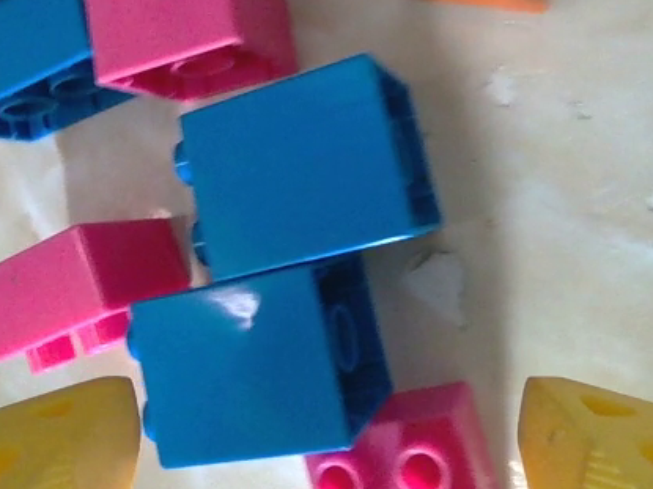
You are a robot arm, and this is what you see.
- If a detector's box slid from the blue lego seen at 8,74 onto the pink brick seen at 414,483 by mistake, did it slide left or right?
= right
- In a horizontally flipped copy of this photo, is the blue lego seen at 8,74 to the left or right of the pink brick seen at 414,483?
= right
